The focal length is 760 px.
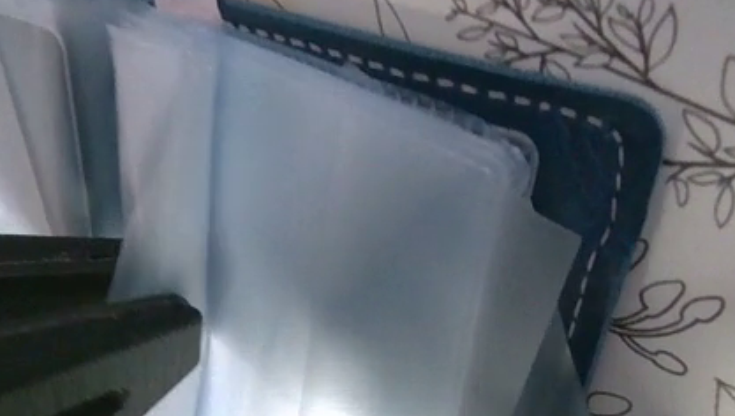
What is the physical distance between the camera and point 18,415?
0.086 meters

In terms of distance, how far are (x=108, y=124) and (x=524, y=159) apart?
0.071 m

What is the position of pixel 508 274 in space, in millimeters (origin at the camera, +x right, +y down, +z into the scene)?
(16, 8, 86)

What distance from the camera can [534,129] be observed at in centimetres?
8.4

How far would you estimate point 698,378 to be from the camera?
0.269 ft

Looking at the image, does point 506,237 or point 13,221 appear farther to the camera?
point 13,221

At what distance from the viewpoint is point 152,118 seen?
0.361 ft

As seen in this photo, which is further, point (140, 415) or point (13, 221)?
point (13, 221)

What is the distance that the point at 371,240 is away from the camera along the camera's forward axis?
0.095 m

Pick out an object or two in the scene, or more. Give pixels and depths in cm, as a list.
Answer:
- loose sleeves [356,300]: 10.0 cm
- navy cover [605,194]: 8.2 cm

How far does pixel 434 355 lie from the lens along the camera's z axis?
0.311 ft

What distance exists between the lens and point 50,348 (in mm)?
91

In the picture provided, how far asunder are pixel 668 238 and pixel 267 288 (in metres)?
0.055

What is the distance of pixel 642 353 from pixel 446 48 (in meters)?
0.040

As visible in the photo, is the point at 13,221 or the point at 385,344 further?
the point at 13,221

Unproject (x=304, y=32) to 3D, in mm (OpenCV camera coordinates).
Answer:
(-8, -22, 99)

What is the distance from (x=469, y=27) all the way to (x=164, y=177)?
0.051 metres

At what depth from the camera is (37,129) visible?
0.132m
